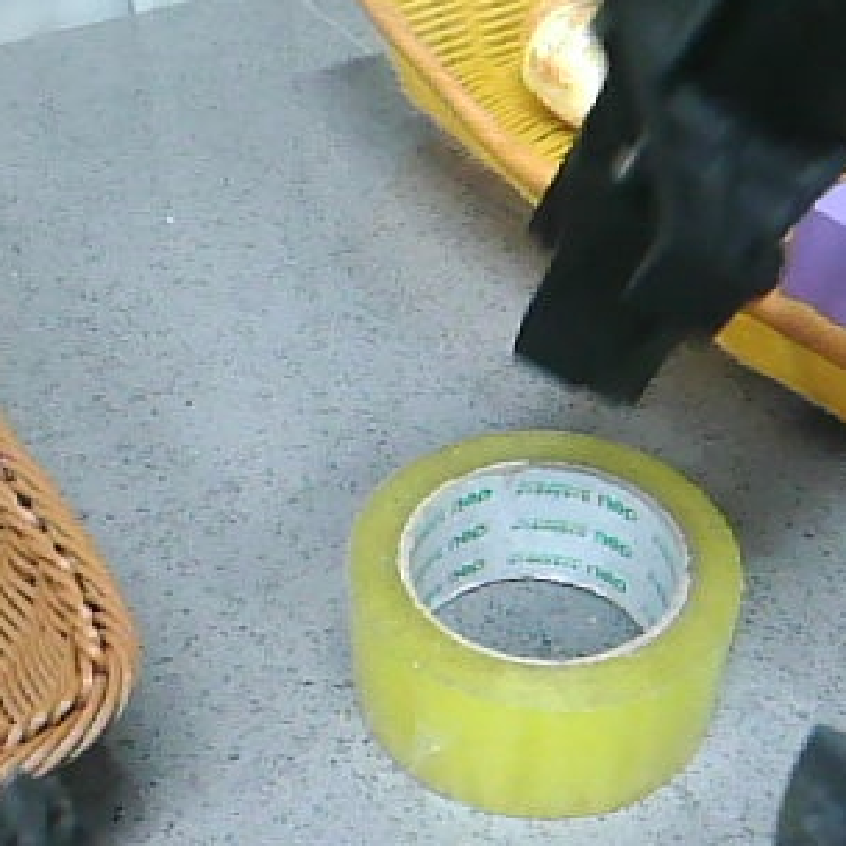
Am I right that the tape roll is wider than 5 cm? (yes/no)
yes
